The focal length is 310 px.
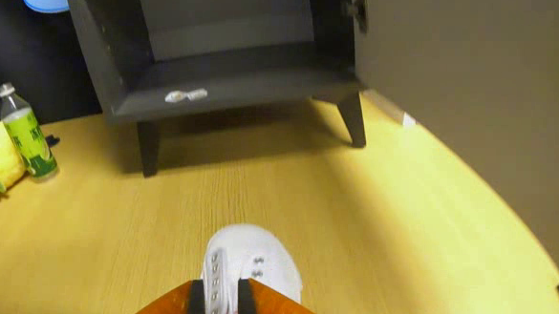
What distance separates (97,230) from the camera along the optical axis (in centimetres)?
34.0

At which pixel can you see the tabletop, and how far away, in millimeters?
(96, 245), 317 millimeters

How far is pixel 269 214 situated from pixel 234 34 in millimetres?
426

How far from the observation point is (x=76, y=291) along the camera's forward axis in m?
0.257

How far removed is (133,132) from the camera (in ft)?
1.853

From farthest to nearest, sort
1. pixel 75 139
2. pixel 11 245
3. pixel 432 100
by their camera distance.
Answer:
pixel 75 139, pixel 11 245, pixel 432 100

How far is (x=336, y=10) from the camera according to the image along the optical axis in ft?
1.434

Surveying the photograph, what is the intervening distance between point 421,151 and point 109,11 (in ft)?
1.723

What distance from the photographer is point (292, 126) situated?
546mm

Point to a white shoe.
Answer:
[250,264]

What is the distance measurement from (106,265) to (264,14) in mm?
569

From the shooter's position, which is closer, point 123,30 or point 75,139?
point 123,30

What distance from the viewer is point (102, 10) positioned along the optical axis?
12.75 inches

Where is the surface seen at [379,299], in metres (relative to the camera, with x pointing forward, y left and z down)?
(0.264, -0.103, 0.155)

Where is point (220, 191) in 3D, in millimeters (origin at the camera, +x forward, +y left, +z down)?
(405, 77, 52)

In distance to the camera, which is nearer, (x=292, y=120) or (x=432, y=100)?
(x=432, y=100)

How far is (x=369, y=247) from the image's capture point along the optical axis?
0.319 metres

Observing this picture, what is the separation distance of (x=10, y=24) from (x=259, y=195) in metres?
0.714

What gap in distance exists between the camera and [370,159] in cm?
45.3
